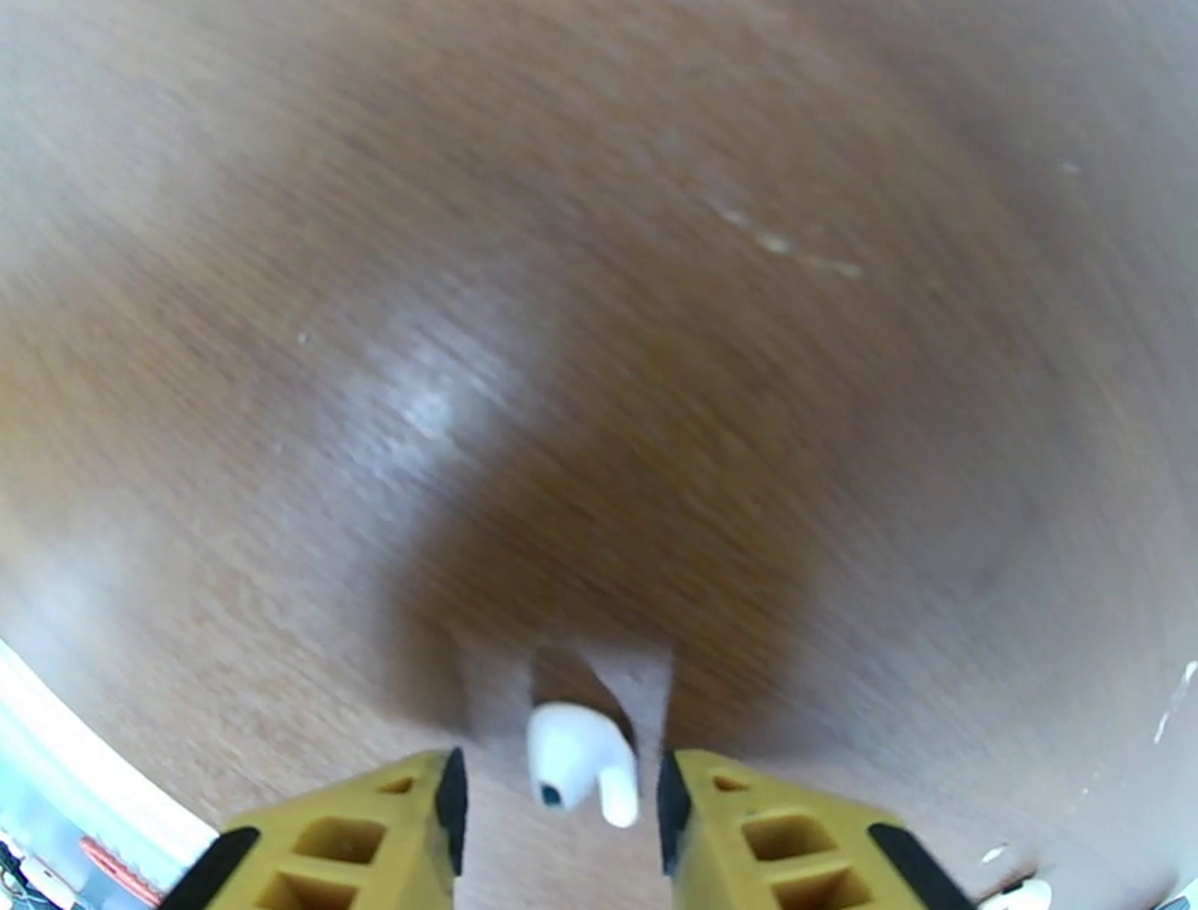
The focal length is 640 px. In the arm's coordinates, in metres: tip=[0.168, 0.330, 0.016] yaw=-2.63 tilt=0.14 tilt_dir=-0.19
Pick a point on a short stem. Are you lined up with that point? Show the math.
Short stem: at (619, 796)
Going straight down, the gripper lands at: (588, 771)
Error right in the picture ≈ 0.005 m
Error up in the picture ≈ -0.007 m
Picture right, in the arm's axes = (cos(yaw), sin(yaw)) = (cos(-2.63), sin(-2.63)) = (-0.872, -0.490)
Picture up, in the arm's axes = (-sin(yaw), cos(yaw)) = (0.490, -0.872)
Move = error right × picture right + error up × picture up = 0.005 × (-0.872, -0.490) + (-0.007) × (0.490, -0.872) = (-0.008, 0.004) m
Goal = tip + move = (0.168, 0.330) + (-0.008, 0.004) = (0.160, 0.334) m
Length of the move = √((-0.008)² + 0.004²) = 0.009 m
Lined up (within 0.02 m)? 0.009 < 0.02, so yes
